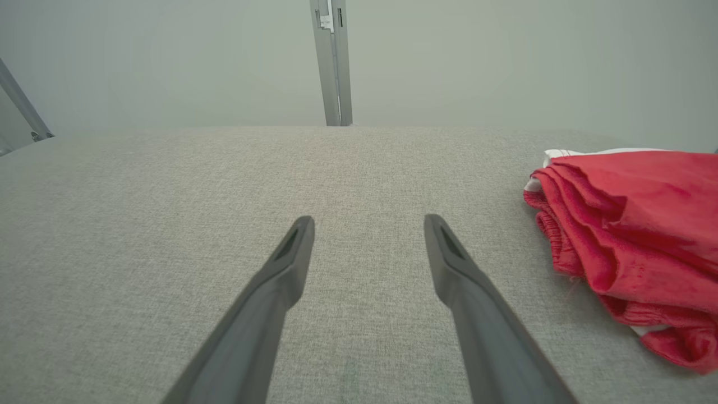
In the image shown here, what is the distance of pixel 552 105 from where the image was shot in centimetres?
64.6

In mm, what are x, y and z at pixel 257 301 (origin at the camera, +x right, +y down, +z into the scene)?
(-26, 26, 70)

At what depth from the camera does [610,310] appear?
16.2 cm

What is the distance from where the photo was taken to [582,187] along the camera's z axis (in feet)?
0.588

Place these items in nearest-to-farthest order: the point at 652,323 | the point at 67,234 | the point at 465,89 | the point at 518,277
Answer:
1. the point at 652,323
2. the point at 518,277
3. the point at 67,234
4. the point at 465,89

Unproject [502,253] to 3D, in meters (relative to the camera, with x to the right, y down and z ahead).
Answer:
(0.108, 0.041, 0.209)

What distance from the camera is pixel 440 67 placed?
639 millimetres

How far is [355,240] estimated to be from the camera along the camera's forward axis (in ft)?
0.730

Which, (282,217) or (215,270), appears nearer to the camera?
(215,270)

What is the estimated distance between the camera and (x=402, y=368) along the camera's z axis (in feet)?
0.506

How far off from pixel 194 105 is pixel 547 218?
2.814ft

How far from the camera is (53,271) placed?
0.704 ft

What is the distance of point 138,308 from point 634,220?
1.009 ft

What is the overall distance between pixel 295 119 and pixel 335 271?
629 millimetres

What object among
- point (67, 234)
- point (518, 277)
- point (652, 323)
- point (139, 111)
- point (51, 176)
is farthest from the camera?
point (139, 111)

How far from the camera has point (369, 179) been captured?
0.948 feet

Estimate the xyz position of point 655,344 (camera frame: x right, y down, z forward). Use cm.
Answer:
(16.8, 8.2, 14.8)

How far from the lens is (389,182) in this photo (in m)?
0.283

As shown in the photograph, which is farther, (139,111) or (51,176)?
(139,111)

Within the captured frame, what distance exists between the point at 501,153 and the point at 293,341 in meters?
0.302

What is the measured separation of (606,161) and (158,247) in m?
0.366

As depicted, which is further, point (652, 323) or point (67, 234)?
point (67, 234)

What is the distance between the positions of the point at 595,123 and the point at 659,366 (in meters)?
0.700
